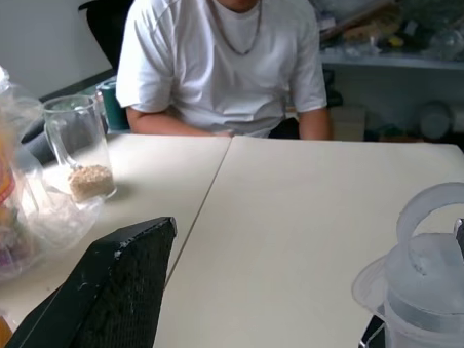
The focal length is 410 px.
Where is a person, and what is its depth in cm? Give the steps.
Location: (223, 51)
Endpoints: (122, 41), (318, 47)
Span in the image = sqrt((318 - 122)^2 + (47 - 41)^2) = 196 px
Physical span: about 45.9 cm
Distance from the camera = focal length * physical span / span in the image = 410 * 45.9 / 196 = 96.0 cm
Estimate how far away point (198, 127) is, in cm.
102.6
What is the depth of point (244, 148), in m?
0.675
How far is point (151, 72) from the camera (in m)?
0.928
